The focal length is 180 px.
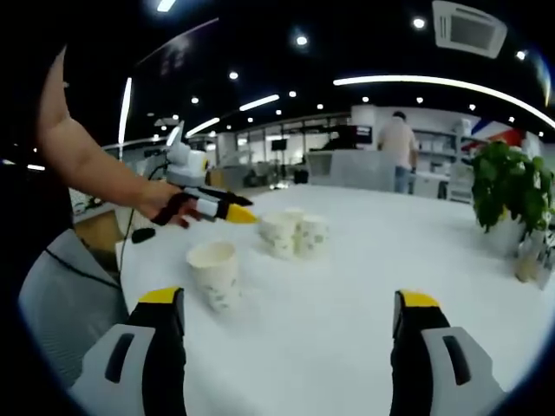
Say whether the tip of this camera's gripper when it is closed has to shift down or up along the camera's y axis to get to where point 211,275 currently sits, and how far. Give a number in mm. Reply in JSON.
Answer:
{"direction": "down", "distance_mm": 23}

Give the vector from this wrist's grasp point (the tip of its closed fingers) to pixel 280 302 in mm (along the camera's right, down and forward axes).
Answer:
(-21, 84, 128)

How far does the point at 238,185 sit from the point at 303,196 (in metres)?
4.978

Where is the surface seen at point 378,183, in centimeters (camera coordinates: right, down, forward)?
(55.8, -16.7, 101.1)

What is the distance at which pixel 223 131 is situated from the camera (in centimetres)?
557.7

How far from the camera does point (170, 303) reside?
79mm

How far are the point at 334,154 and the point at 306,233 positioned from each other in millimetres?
967

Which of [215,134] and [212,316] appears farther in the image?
[215,134]

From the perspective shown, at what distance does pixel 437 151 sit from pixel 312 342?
5240mm

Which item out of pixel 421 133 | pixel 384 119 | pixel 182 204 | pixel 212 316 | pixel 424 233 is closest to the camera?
pixel 212 316

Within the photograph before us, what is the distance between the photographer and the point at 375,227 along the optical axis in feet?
1.659

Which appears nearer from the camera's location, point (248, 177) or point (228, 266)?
point (228, 266)

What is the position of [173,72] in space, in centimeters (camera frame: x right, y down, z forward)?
(-211.5, -258.2, 217.8)

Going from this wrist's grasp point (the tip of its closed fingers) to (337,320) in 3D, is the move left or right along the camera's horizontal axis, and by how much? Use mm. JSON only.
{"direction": "right", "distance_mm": 58}

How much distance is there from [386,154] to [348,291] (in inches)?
38.76

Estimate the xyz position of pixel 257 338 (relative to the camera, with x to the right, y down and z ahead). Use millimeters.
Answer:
(-37, 160, 188)

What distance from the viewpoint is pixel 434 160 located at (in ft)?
11.288

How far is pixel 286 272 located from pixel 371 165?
3.150 ft

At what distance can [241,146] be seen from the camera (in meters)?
5.671

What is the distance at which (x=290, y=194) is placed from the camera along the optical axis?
3.293ft

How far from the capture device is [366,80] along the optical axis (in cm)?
263.4

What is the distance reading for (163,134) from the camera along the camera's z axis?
16.281 feet

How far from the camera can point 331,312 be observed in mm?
226

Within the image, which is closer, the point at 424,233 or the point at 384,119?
the point at 424,233

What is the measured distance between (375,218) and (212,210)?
52.2 cm

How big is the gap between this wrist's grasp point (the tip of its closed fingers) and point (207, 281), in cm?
13.7

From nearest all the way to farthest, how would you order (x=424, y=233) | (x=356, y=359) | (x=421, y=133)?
(x=356, y=359) < (x=424, y=233) < (x=421, y=133)
